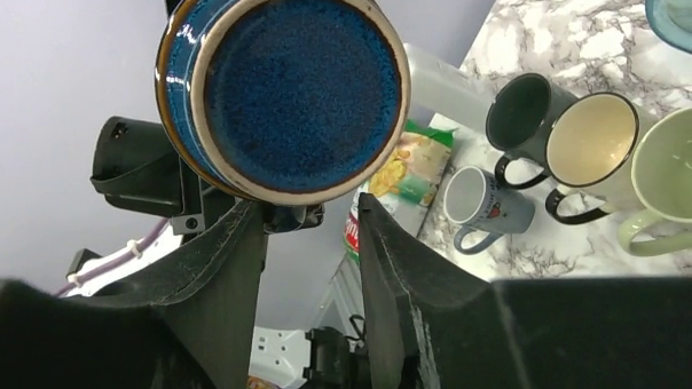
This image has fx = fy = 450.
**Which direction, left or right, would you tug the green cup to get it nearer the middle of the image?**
left

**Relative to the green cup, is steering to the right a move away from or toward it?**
toward

